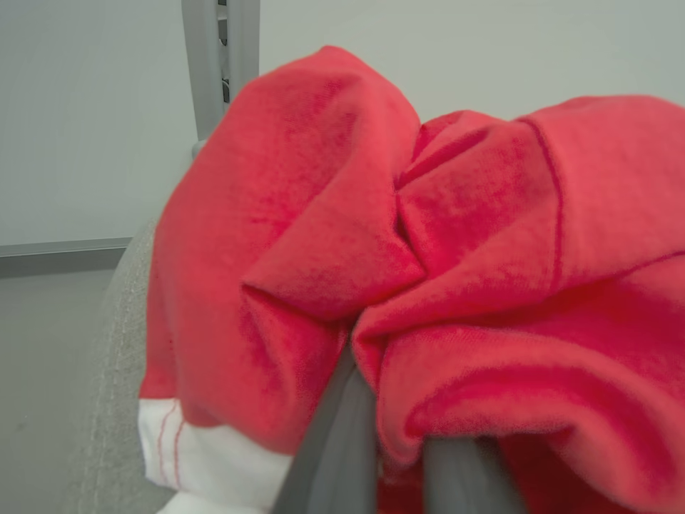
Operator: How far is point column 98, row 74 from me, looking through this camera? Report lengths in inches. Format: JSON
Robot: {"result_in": 15.5}
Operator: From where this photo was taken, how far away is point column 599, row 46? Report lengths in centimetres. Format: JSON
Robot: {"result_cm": 49.1}
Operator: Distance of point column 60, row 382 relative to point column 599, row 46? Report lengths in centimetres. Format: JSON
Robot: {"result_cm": 86.8}
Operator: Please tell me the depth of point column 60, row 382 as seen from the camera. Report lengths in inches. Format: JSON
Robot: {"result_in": 16.8}
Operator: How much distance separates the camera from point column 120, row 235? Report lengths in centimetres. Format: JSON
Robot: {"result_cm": 53.9}
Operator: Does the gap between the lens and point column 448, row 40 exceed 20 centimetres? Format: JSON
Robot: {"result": true}
